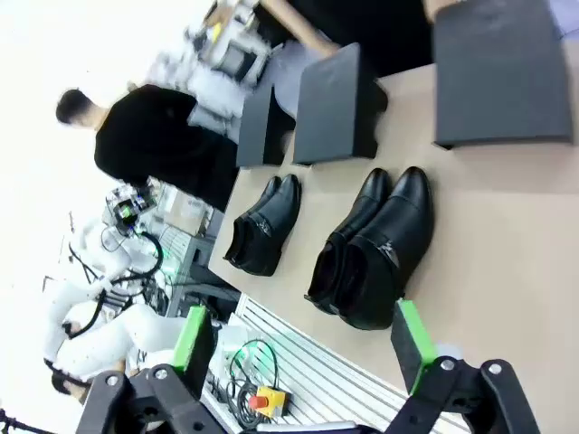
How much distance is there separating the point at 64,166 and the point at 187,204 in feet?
8.614

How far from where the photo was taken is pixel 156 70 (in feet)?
14.942

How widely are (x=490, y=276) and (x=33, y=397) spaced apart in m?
3.453

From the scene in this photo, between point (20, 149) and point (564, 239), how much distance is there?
4810 mm

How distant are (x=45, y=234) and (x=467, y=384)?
185.39 inches

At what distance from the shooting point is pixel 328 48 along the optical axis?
0.792m

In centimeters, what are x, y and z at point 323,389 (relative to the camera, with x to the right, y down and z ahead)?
(8.0, 40.0, 72.0)

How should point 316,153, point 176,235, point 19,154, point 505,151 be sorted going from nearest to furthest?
point 505,151 < point 316,153 < point 176,235 < point 19,154

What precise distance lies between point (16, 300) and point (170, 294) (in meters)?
3.339

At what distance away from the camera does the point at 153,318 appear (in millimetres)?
861

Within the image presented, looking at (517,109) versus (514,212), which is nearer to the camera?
(517,109)

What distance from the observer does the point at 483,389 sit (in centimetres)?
8.4

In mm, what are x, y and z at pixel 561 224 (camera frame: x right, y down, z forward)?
(334, 1, 304)

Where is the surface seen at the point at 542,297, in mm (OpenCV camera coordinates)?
(301, 88, 301)

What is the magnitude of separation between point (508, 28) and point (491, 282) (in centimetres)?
35.1

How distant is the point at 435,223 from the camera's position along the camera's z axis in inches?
18.65

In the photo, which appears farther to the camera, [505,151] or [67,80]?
[67,80]

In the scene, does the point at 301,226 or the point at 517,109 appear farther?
the point at 301,226

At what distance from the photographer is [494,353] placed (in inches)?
12.95

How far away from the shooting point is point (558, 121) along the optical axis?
0.280 metres

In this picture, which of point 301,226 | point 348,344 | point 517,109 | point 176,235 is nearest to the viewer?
point 517,109

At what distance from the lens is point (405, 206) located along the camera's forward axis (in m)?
0.478

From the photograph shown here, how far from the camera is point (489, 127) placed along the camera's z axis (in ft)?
1.205
